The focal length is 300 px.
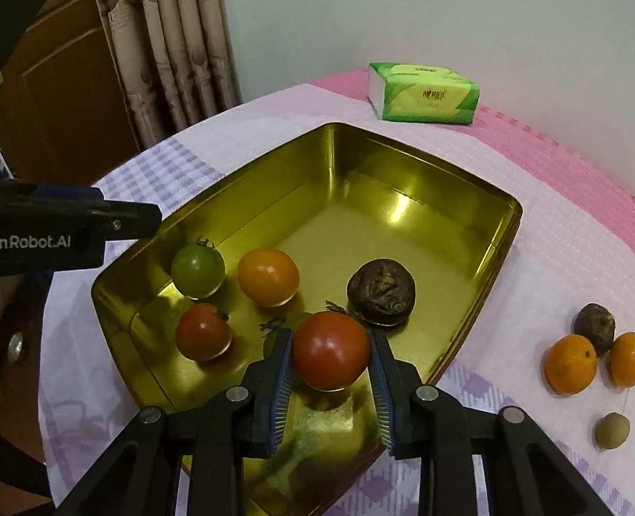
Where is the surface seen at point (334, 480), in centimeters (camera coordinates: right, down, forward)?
(0.7, 10.9, 11.5)

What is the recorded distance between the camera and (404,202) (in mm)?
235

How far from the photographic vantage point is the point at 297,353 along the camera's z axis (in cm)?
10.1

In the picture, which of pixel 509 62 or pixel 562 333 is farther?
pixel 509 62

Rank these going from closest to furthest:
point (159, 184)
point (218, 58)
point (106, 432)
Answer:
point (106, 432) < point (159, 184) < point (218, 58)

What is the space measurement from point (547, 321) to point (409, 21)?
52.1 centimetres

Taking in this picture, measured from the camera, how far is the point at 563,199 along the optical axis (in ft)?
0.768

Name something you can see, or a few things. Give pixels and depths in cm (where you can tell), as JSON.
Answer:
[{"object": "green tissue pack", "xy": [423, 92], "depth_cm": 30.3}, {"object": "red tomato", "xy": [331, 350], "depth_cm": 9.8}, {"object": "small brownish fruit", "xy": [612, 431]}, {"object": "gold tray", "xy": [428, 176], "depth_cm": 20.8}, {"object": "dark wrinkled fruit", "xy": [381, 293], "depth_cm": 15.4}, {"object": "green tomato", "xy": [197, 270], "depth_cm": 16.9}]

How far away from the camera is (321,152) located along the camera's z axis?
9.87 inches

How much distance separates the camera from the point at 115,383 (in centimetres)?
15.2

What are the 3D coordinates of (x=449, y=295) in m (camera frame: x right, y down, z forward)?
(0.085, 0.024, 0.177)

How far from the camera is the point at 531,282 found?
0.576 feet

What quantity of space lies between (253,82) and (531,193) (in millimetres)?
971

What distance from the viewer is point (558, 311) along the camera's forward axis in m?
0.158

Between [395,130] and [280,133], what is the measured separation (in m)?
0.138

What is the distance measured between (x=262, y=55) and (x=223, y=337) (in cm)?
92.1

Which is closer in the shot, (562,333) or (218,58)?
(562,333)

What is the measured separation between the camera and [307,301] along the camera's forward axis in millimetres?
182
